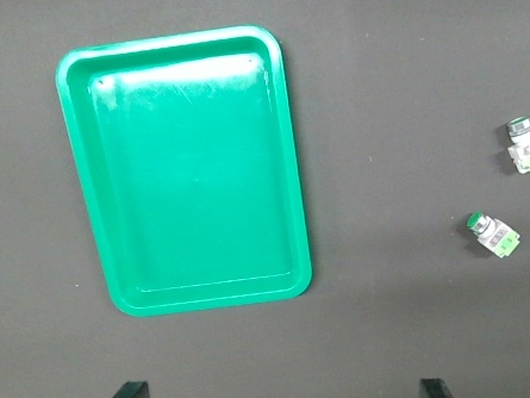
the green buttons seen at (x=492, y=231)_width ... 3.7 centimetres
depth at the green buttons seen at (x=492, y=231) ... 58.0 centimetres
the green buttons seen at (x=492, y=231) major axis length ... 6.8 centimetres
